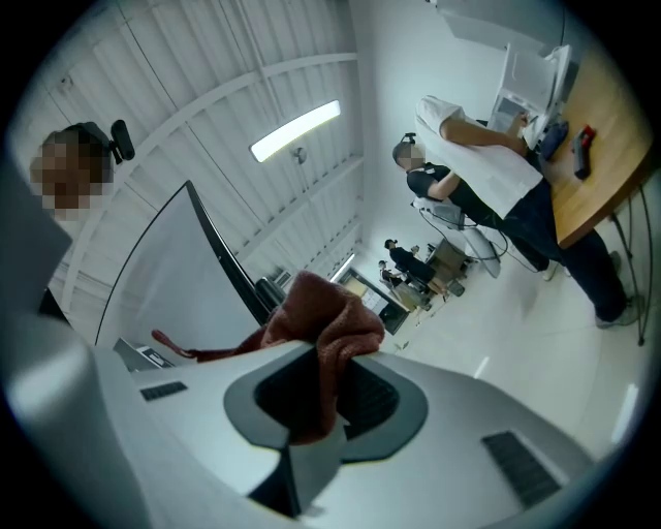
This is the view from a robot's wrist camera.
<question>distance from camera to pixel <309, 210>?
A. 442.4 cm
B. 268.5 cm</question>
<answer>B</answer>
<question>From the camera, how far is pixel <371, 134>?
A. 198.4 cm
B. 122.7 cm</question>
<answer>A</answer>
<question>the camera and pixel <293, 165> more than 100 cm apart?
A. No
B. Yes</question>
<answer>B</answer>
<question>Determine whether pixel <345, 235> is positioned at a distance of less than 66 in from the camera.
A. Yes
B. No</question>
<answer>B</answer>
